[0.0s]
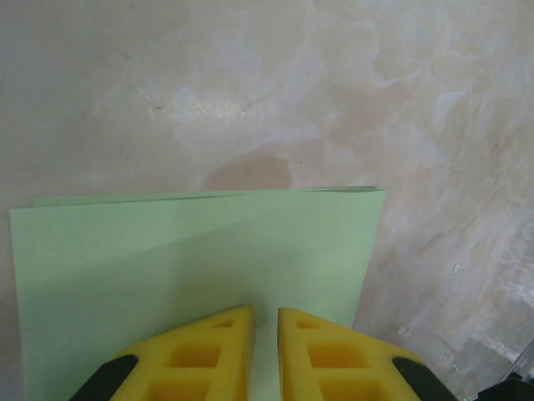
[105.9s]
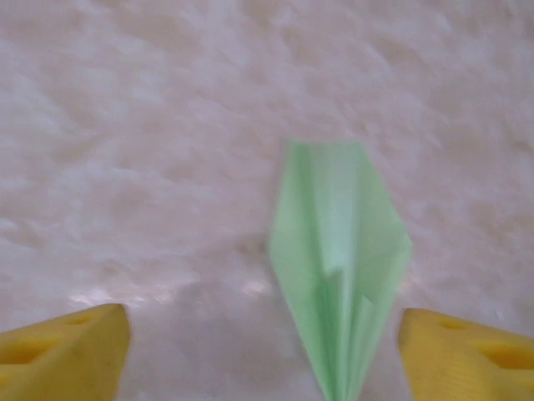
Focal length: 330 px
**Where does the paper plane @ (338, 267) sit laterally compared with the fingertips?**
0.057 m right

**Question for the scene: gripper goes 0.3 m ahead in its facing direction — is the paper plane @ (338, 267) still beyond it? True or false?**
false

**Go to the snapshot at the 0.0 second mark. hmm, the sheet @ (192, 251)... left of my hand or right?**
left

